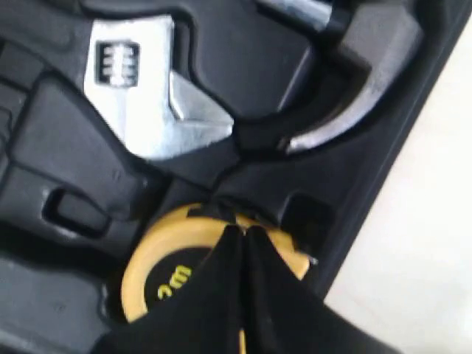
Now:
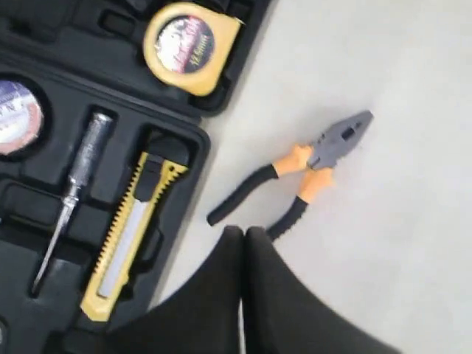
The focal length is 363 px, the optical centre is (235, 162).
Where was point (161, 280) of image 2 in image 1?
out of view
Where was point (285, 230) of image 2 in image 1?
out of view
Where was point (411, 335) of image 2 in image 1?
out of view
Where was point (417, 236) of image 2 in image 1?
out of view
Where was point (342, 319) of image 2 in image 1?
on the gripper
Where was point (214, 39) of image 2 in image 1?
hidden
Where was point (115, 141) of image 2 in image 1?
out of view
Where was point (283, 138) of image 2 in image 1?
out of view
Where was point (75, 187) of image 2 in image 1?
out of view
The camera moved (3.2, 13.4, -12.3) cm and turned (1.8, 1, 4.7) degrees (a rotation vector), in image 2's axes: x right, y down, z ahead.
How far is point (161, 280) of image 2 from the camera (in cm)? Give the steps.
In image 1: out of view, so can't triangulate
Estimated depth ≈ 29.1 cm
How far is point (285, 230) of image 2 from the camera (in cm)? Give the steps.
In image 1: out of view, so can't triangulate
Estimated depth ≈ 29.0 cm
